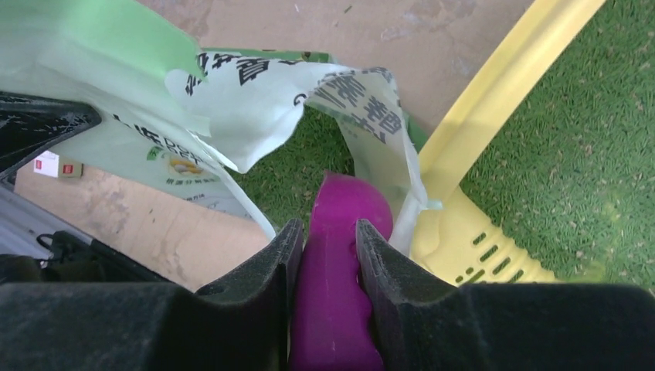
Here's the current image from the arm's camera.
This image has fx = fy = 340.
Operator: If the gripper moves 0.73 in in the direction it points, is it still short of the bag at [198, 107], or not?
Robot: yep
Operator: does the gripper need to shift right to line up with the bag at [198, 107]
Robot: nope
